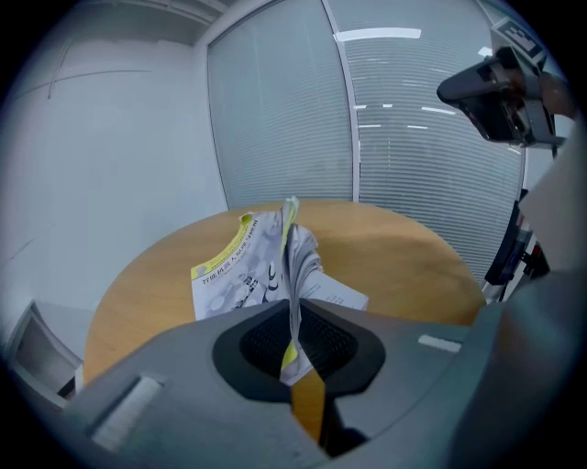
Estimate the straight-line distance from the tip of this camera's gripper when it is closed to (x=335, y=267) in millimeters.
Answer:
152

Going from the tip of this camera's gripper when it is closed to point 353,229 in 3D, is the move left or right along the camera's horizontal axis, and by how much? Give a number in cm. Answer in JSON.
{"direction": "right", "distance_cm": 16.6}

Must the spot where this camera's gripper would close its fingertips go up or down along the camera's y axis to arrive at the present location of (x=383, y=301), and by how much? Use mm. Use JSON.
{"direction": "down", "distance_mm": 43}

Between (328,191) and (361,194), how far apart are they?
0.187 meters

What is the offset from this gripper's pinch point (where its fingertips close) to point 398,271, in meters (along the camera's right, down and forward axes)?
(0.184, 0.015, 0.101)

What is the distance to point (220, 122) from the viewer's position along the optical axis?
33.38 inches

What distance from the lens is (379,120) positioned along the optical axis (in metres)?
0.492

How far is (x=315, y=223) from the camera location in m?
0.440

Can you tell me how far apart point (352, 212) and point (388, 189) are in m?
0.316

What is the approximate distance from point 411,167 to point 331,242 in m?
0.633

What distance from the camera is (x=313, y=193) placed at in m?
0.819

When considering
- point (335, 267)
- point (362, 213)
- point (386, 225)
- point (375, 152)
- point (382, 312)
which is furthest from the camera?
point (375, 152)

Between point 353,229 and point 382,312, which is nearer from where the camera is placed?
point 382,312

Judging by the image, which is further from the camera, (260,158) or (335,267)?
(260,158)

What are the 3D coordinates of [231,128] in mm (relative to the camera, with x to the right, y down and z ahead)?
(-459, -792, 840)

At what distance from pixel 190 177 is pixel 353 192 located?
4.190ft

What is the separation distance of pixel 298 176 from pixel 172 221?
1.117 metres

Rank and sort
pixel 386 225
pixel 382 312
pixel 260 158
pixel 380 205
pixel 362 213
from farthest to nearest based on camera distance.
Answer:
pixel 260 158, pixel 380 205, pixel 362 213, pixel 386 225, pixel 382 312

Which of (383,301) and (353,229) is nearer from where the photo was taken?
(383,301)

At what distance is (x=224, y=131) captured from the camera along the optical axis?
2.861 feet

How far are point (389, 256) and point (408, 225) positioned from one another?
0.212 m

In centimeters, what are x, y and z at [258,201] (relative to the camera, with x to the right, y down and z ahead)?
(-26.4, -24.5, 102.5)

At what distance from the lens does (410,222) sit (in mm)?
381

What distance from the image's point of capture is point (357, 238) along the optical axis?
0.329 metres

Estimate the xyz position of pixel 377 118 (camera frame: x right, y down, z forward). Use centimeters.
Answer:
(41.1, -56.2, 49.2)

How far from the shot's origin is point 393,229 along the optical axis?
1.150 ft

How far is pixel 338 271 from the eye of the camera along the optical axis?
0.232m
